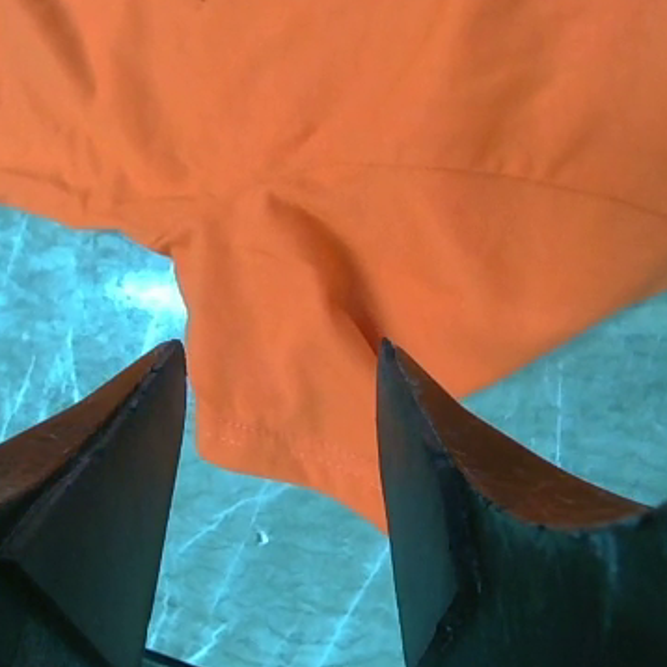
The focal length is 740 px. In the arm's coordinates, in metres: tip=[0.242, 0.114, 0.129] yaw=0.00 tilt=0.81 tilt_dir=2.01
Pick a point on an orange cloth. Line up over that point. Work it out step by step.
Orange cloth: at (444, 92)
Going straight down, the gripper lands at: (427, 274)
Gap right in the picture ≈ 0.003 m
Gap up in the picture ≈ 0.061 m
Picture right, in the arm's axes = (cos(yaw), sin(yaw)) = (cos(0.00), sin(0.00)) = (1.000, 0.000)
Picture up, in the arm's axes = (-sin(yaw), cos(yaw)) = (0.000, 1.000)
Move = gap right × picture right + gap up × picture up = 0.003 × (1.000, 0.000) + 0.061 × (0.000, 1.000) = (0.003, 0.061) m
Goal = tip + move = (0.242, 0.114) + (0.003, 0.061) = (0.245, 0.175) m
Distance to move = √(0.003² + 0.061²) = 0.061 m
Lined up before the move (within 0.02 m)? 0.061 ≥ 0.02, so no
